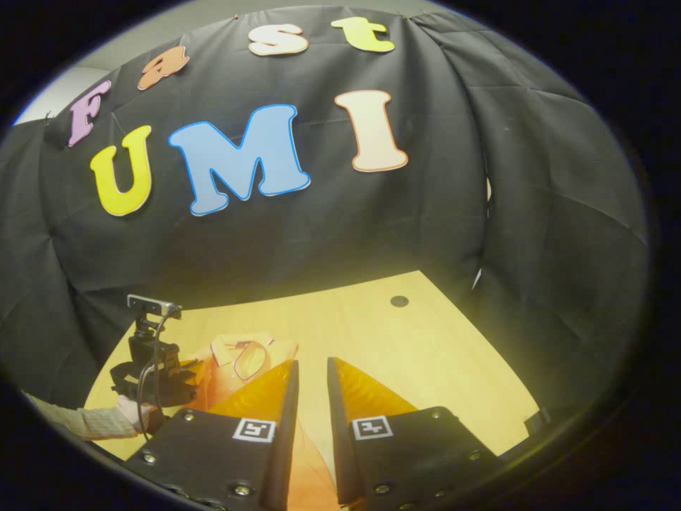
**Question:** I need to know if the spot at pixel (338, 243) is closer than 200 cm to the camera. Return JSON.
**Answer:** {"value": true}

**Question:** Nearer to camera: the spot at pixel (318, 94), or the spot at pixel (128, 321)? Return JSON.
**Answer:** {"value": "spot at pixel (318, 94)"}

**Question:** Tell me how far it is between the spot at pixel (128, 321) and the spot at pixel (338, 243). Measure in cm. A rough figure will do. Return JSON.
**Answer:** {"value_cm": 96}

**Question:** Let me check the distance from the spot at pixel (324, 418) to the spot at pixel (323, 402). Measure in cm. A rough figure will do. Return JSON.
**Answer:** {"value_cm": 4}

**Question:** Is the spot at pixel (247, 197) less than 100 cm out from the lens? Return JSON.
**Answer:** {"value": true}

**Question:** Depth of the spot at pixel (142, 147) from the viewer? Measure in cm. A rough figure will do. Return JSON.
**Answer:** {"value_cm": 42}

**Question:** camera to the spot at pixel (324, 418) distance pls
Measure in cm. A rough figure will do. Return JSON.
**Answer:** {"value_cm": 31}

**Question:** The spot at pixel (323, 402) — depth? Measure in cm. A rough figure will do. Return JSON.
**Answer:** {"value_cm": 35}

